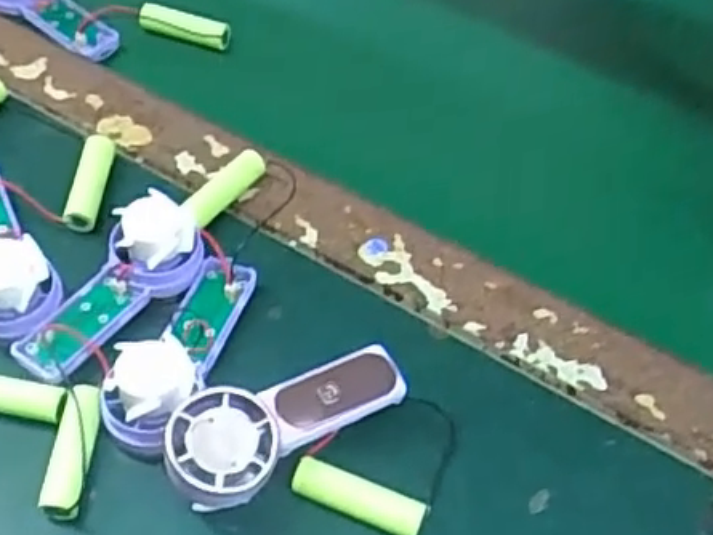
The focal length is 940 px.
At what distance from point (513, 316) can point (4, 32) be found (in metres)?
0.326

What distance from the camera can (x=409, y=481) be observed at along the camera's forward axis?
36.0cm

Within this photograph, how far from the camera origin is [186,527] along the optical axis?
1.142 feet

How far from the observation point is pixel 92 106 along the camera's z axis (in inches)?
19.07

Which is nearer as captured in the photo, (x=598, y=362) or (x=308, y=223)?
(x=598, y=362)

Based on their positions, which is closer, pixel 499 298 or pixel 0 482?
pixel 0 482

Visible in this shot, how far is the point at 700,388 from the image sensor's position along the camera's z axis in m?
0.391

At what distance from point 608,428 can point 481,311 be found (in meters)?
0.071

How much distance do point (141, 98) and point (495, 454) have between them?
10.14 inches

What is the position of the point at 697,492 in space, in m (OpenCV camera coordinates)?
(0.132, 0.087, 0.366)

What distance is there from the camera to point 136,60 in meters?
0.540

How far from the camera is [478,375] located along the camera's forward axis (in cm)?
39.2

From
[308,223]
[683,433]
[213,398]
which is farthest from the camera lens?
[308,223]

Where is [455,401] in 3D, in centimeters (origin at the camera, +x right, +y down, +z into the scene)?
(4.0, 5.4, 38.3)

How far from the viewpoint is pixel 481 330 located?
40.5 centimetres

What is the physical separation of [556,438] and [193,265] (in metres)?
0.168

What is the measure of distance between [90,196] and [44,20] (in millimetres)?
134

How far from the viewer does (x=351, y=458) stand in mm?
360

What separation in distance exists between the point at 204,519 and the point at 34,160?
21.2 cm

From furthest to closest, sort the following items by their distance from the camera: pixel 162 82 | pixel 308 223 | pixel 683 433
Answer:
pixel 162 82 → pixel 308 223 → pixel 683 433

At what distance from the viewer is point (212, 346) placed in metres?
0.385

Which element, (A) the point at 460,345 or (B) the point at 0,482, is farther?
(A) the point at 460,345

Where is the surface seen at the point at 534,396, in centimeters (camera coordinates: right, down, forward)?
(7.3, 5.3, 38.9)
